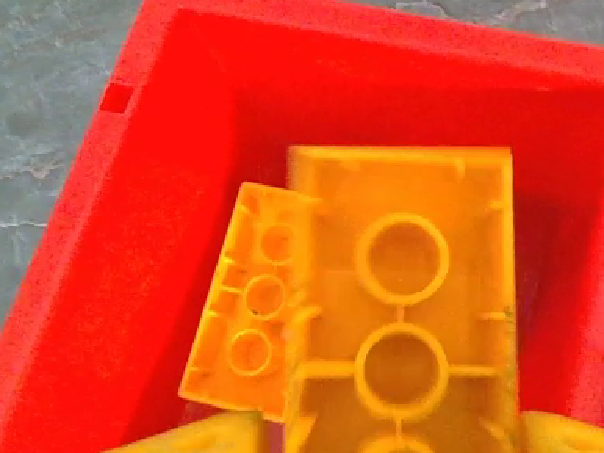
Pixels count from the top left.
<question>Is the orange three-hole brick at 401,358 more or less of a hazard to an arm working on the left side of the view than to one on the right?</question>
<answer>less</answer>
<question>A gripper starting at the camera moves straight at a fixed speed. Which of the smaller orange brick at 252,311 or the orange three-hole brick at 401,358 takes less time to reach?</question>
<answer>the orange three-hole brick</answer>
